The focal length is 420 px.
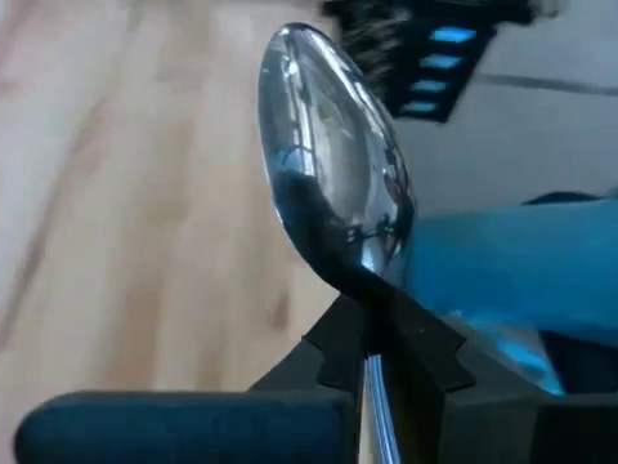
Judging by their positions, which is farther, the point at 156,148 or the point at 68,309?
the point at 156,148

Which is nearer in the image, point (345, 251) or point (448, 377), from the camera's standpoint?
point (448, 377)

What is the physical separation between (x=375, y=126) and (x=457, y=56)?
22.24 inches

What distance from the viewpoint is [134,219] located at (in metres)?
0.33

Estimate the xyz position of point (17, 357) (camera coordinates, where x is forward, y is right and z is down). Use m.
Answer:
(0.271, -0.183, 0.079)

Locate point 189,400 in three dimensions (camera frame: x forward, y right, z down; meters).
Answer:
(0.035, -0.010, 0.014)

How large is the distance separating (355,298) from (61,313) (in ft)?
0.87

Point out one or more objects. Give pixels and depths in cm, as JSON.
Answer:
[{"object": "spoon", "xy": [339, 169], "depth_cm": 9.8}]

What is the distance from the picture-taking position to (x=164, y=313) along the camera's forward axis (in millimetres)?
297

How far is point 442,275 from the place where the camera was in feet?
1.69

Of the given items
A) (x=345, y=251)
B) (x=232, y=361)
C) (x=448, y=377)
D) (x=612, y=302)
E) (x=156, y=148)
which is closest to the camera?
(x=448, y=377)

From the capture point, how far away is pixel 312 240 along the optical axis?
93 mm

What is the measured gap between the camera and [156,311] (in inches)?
11.73

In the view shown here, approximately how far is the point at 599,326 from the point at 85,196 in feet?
1.92

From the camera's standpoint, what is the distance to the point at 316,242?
0.09 metres

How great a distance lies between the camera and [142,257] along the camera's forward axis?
12.53 inches

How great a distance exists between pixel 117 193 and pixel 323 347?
31.9cm

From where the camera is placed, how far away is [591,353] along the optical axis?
0.54 metres
